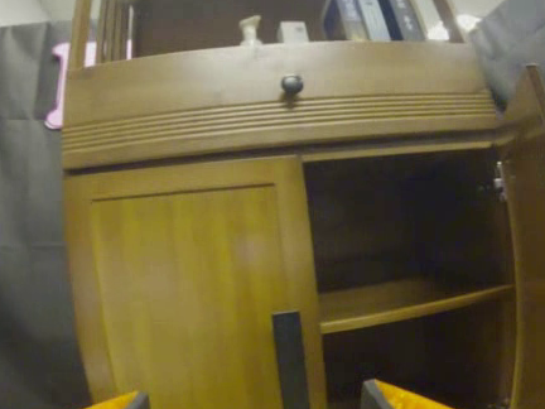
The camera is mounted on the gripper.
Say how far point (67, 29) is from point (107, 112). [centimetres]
Roughly 103.7 cm.

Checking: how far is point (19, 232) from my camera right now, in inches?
Looks like 36.5 in.

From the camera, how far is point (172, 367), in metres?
Close to 0.445 m.

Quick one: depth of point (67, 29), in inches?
It's about 45.9 in away.

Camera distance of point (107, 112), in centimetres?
46.3 cm or so.

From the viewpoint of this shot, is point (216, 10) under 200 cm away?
Yep.

